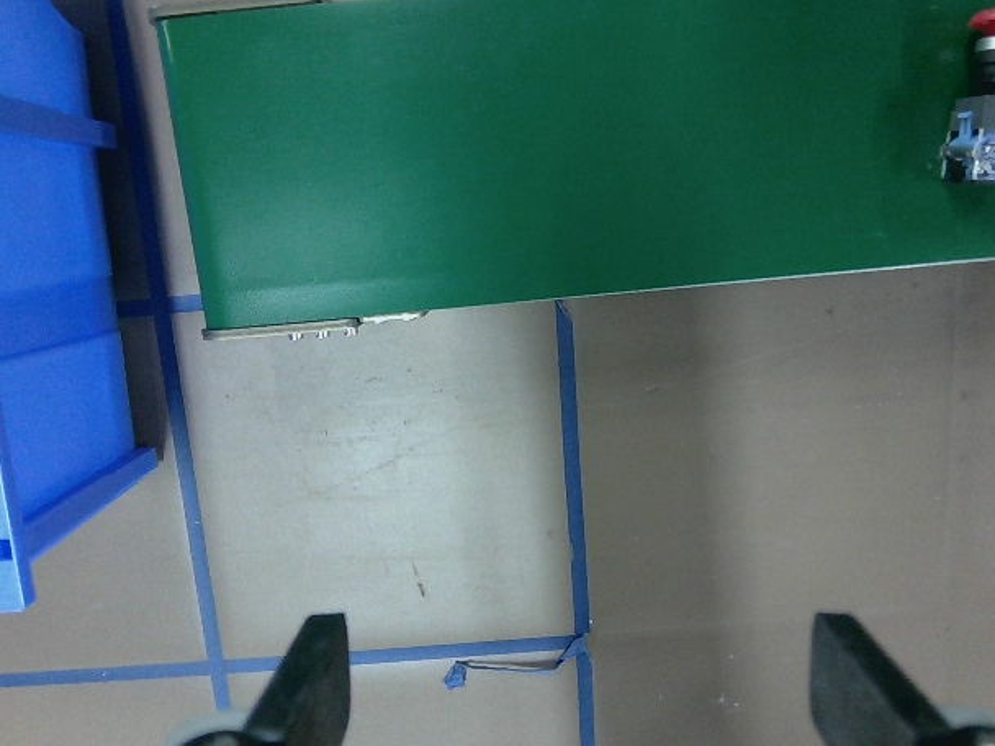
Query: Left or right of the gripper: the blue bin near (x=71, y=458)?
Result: left
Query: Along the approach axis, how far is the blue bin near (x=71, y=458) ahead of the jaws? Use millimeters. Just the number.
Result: 231
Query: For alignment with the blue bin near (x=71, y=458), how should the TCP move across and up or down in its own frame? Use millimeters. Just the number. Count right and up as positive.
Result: (-252, -22)
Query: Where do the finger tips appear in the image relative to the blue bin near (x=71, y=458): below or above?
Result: below
